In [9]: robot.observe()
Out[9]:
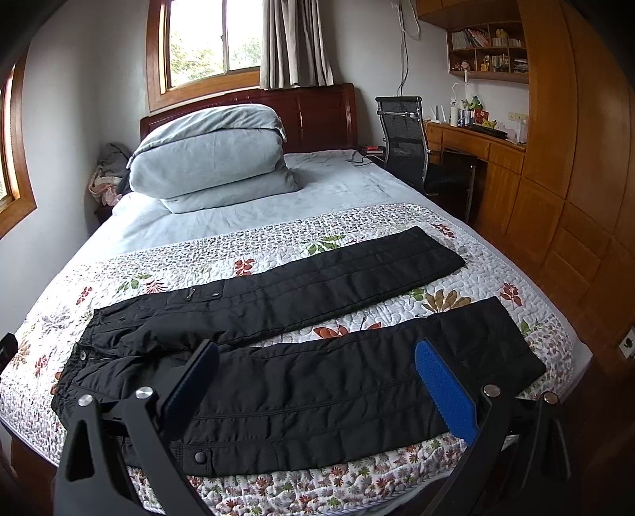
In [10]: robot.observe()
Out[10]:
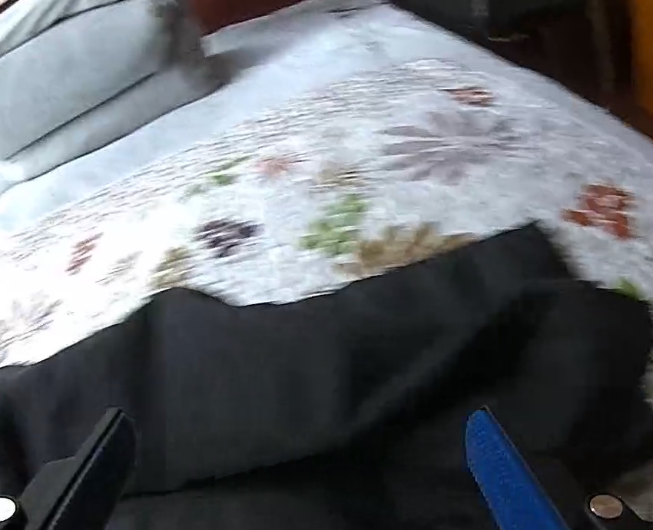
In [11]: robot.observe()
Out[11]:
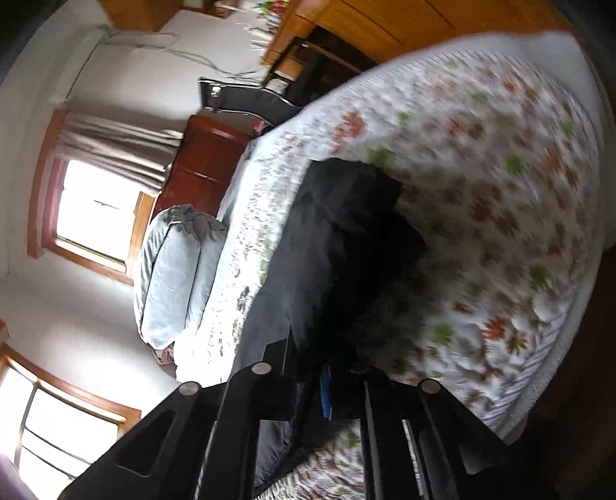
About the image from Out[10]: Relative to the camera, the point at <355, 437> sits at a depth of 249 mm.
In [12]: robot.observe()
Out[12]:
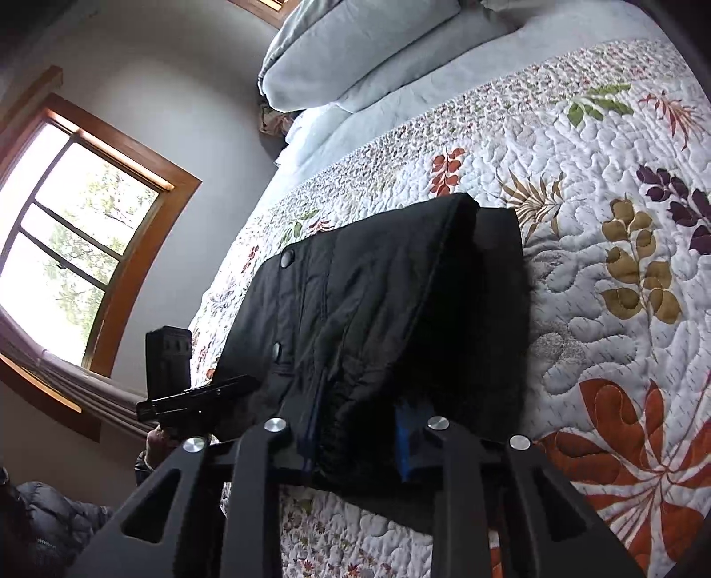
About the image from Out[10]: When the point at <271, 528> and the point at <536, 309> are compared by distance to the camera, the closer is the point at <271, 528>.
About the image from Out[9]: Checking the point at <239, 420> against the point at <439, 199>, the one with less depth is the point at <239, 420>.
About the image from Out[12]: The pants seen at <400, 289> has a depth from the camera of 148 mm.
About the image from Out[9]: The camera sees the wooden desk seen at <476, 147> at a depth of 1472 mm.
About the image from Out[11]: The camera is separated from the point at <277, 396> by 69 mm.
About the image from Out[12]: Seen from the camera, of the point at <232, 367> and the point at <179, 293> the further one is the point at <179, 293>.
